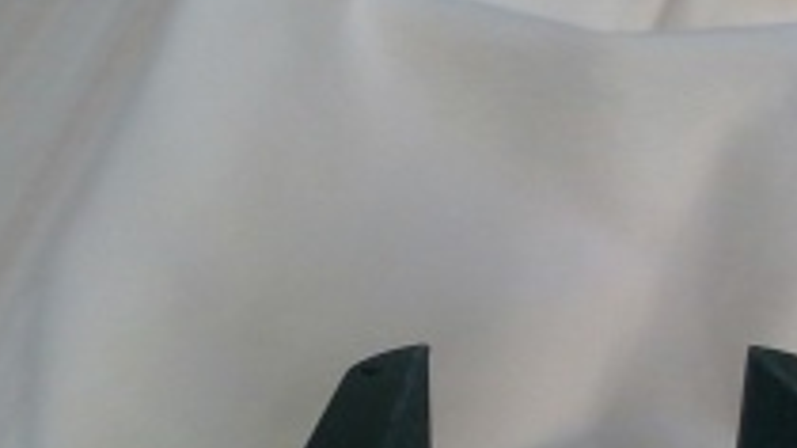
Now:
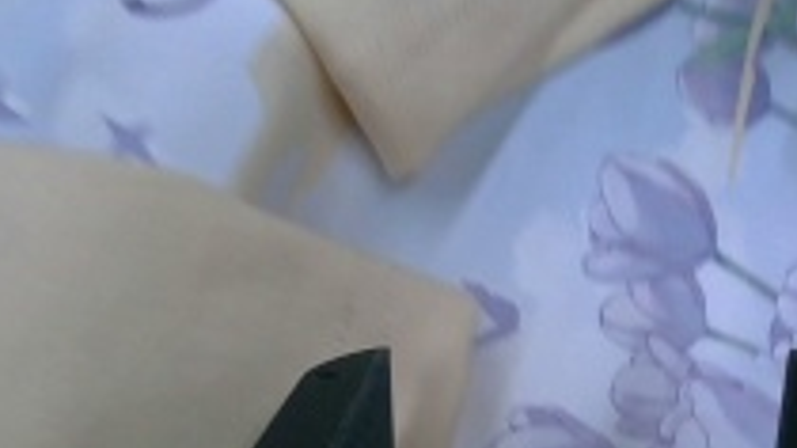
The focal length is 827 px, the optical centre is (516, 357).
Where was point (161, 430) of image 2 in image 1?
[139, 174]
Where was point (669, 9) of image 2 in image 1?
out of view
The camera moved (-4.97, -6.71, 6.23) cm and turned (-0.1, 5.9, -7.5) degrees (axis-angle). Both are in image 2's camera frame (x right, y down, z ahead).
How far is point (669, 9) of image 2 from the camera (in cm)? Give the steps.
Match in image 1: out of view, so can't triangulate
Depth ≈ 15.5 cm
